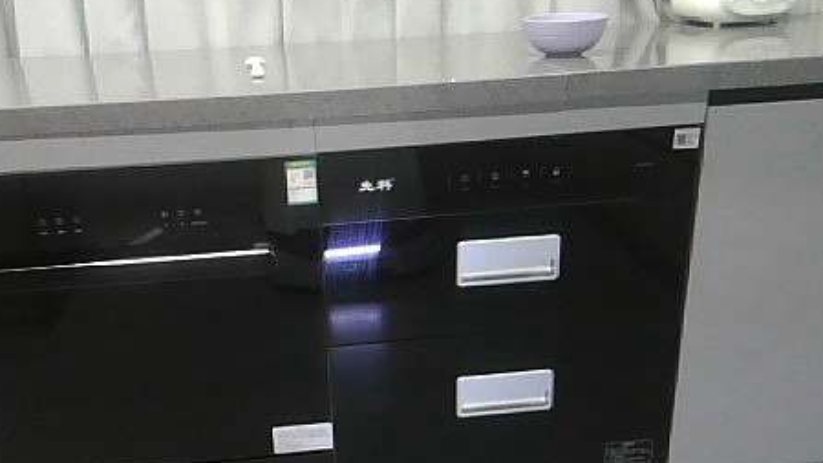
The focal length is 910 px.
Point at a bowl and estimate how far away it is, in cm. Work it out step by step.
Position in the image: (556, 33)
Endpoints: (527, 34), (600, 34)
Span in the image = 600 - 527 = 73 px
Physical span ~ 11.2 cm
Depth = focal length * physical span / span in the image = 910 * 11.2 / 73 = 139.6 cm
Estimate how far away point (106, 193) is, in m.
1.31
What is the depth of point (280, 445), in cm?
151.3
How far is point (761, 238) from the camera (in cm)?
145.2
